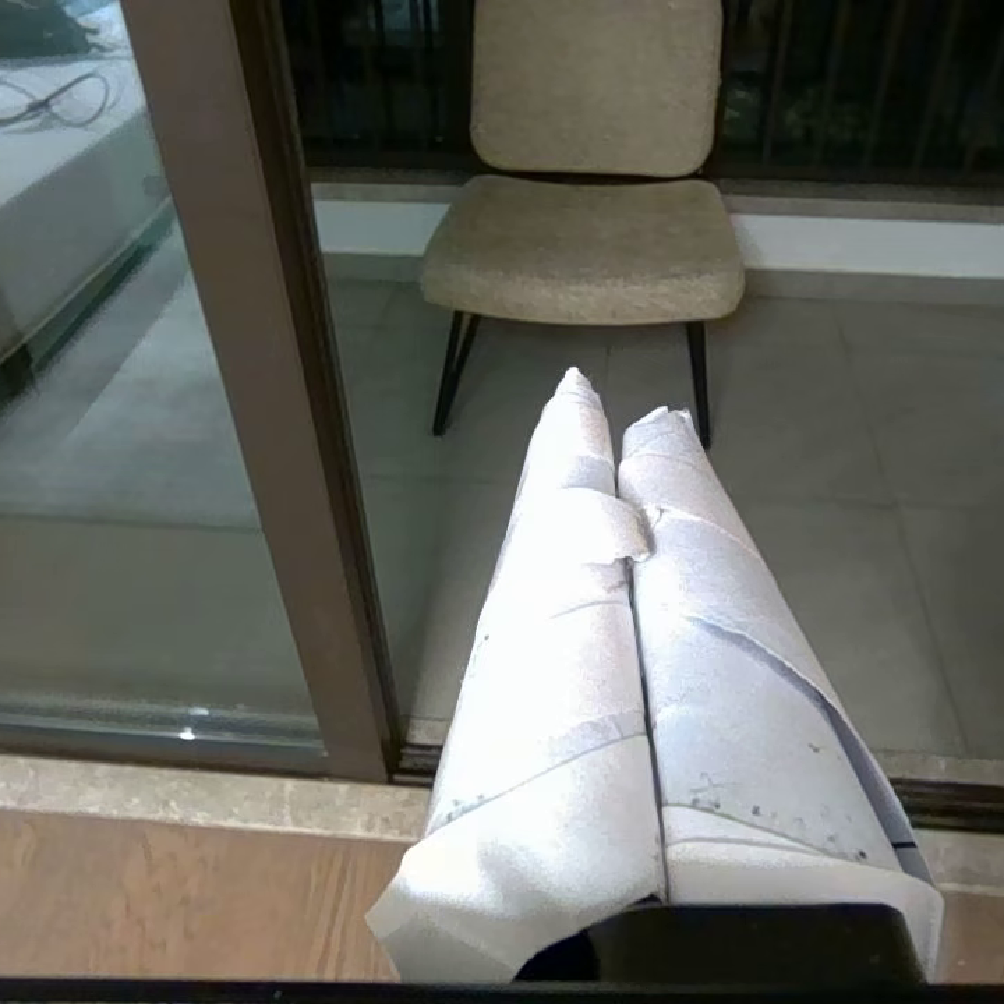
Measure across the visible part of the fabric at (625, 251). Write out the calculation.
Actual size ≈ 61.8 cm
Edges: (429, 247), (740, 254)
Size in pixels = √((740 - 429)² + (254 - 247)²) = 311 px
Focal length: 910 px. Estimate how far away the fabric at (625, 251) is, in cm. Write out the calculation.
Depth = focal length × actual size / size in pixels = 910 × 61.8 / 311 = 180.8 cm
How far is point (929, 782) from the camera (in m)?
1.334
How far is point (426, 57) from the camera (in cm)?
219.9
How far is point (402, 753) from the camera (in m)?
1.379
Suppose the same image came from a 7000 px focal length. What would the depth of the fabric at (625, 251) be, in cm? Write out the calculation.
Depth = focal length × actual size / size in pixels = 7000 × 61.8 / 311 = 1391.0 cm
